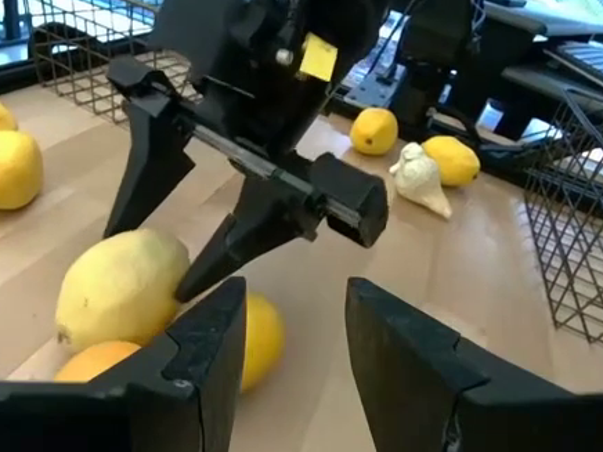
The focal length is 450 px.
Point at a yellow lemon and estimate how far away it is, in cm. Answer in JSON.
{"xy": [264, 331], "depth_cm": 21.5}
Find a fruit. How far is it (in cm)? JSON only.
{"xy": [118, 303], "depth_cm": 22.0}
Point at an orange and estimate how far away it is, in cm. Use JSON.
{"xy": [90, 364], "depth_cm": 17.6}
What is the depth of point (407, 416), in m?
0.072
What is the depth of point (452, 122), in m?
0.638
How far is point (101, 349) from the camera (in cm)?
18.4
